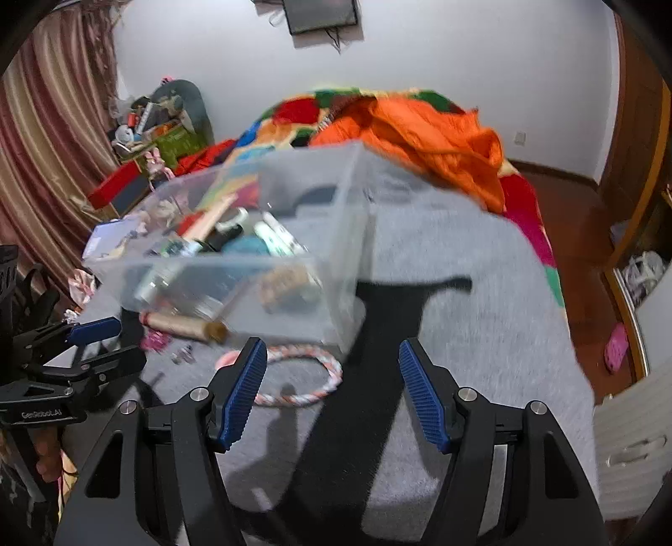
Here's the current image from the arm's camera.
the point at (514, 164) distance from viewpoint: 54.8 in
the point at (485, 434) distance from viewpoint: 2.1 in
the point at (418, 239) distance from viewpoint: 8.1 in
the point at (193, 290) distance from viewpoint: 5.7 in
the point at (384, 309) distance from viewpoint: 6.7 in
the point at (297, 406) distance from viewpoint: 5.2 in
